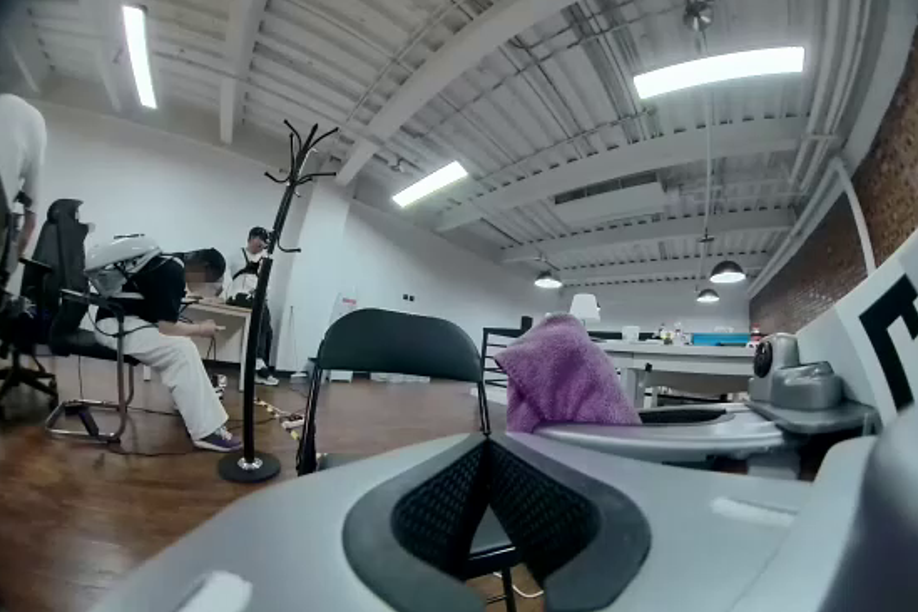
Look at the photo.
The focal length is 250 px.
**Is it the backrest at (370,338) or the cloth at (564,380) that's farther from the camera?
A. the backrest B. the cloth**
A

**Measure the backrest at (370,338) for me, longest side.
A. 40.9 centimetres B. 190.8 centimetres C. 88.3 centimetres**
A

